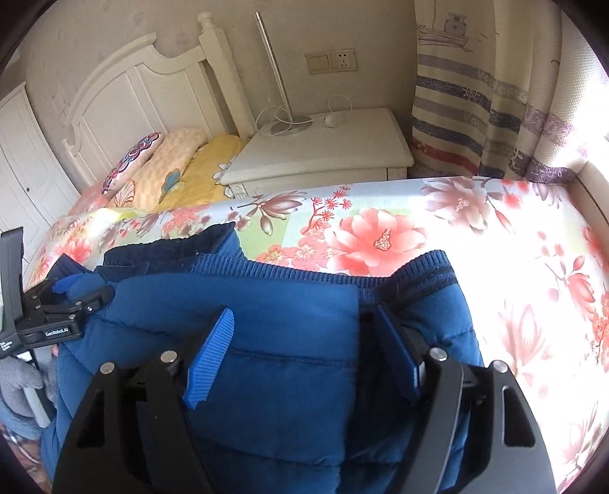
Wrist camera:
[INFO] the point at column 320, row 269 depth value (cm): 18.0
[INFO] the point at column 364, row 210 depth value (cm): 20.7
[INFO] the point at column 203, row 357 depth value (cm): 7.8
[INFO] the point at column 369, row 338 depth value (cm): 11.4
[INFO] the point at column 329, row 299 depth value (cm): 12.7
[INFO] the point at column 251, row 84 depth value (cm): 72.4
